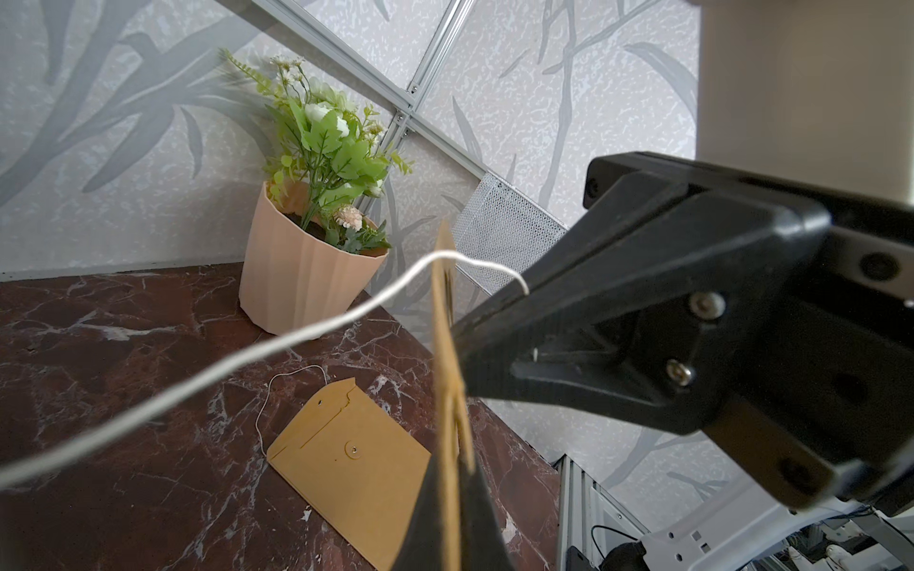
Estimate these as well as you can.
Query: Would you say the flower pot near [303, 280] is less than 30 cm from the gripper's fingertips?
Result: No.
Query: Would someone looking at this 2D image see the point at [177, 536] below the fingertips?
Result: Yes.
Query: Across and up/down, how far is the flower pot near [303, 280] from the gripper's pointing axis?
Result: 21.2 cm left, 11.0 cm down.
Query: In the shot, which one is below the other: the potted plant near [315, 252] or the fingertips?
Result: The fingertips.
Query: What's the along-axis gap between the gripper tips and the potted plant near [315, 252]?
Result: About 33.7 cm.
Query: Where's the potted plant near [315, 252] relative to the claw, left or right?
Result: Left.
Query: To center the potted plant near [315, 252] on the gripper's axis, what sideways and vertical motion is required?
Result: 18.6 cm left, 7.0 cm down.
